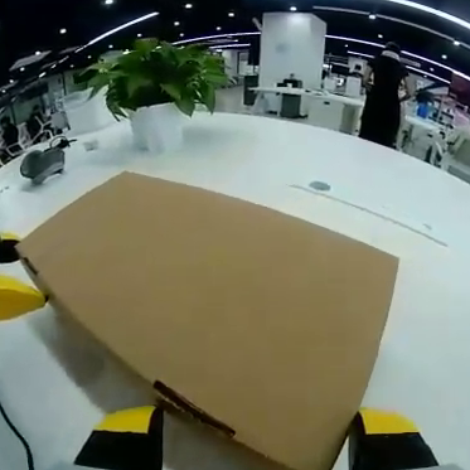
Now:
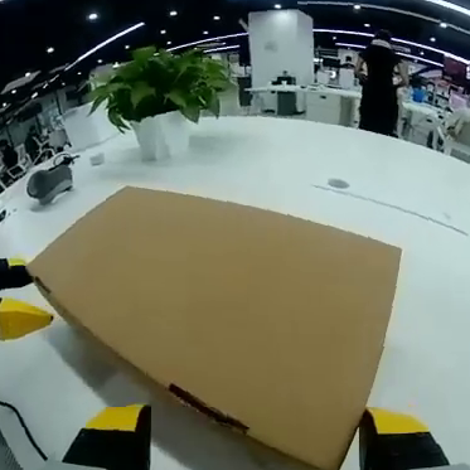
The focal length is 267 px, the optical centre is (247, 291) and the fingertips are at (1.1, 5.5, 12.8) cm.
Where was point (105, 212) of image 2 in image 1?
[101, 195]
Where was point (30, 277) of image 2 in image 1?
[19, 257]
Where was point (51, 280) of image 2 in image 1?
[39, 262]
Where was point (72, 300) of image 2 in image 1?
[60, 285]
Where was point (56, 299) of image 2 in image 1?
[43, 281]
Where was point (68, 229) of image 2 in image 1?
[63, 209]
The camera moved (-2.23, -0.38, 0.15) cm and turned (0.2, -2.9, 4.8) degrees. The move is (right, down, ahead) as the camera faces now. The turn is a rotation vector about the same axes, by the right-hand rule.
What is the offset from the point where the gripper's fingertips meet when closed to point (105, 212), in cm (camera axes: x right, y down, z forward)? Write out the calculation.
Match in image 1: (101, 195)
Lens distortion: too large to triangulate
Depth by eye ≈ 22.1 cm
Right of the camera ≈ -13.6 cm
Down from the camera ≈ -7.6 cm
From the fingertips = (right, down, depth) − fingertips = (-13.6, -7.6, 22.1) − (1.1, 5.5, 12.8) = (-14.7, -13.1, 9.3) cm
If I closed now, would that point be between the fingertips? no
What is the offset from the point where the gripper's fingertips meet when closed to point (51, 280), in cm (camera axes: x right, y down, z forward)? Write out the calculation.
Match in image 1: (39, 262)
Lens distortion: too large to triangulate
Depth by eye ≈ 17.3 cm
Right of the camera ≈ -16.0 cm
Down from the camera ≈ -0.9 cm
From the fingertips = (right, down, depth) − fingertips = (-16.0, -0.9, 17.3) − (1.1, 5.5, 12.8) = (-17.1, -6.4, 4.5) cm
If I closed now, would that point be between the fingertips? no
